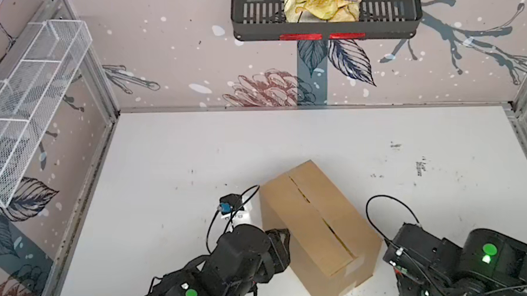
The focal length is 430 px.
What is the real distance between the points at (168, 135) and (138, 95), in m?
0.164
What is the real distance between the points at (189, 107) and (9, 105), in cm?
52.0
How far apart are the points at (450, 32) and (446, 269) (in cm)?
74.9
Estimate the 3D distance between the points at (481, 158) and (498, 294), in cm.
70.4
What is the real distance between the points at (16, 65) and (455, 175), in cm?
100.3
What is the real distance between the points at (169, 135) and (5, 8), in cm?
47.9
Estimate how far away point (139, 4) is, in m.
1.029
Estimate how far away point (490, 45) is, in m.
1.131
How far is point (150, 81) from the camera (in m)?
1.214
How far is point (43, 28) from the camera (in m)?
0.901
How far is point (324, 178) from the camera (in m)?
0.883
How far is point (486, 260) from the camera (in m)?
0.494
